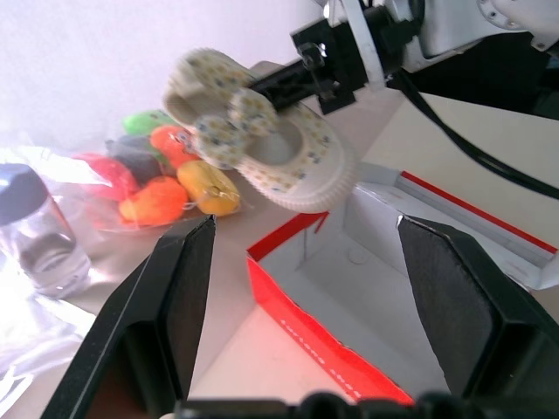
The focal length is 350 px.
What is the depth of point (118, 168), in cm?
37.9
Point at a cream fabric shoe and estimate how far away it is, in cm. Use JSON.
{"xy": [288, 153], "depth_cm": 24.7}
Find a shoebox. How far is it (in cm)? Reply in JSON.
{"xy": [458, 291], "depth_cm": 7.1}
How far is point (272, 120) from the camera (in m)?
0.224
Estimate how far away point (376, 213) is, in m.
0.333
